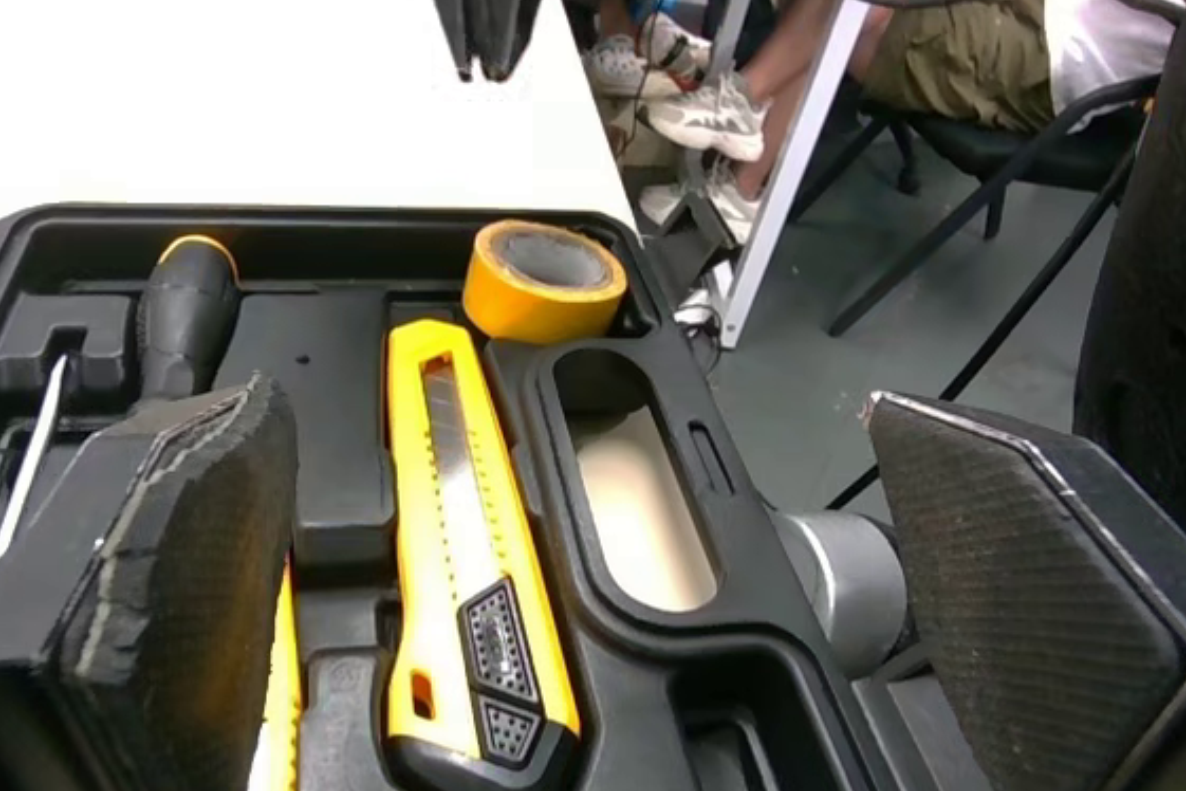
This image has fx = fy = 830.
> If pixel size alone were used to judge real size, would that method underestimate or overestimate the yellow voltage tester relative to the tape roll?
overestimate
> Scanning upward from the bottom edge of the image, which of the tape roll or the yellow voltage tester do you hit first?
the yellow voltage tester
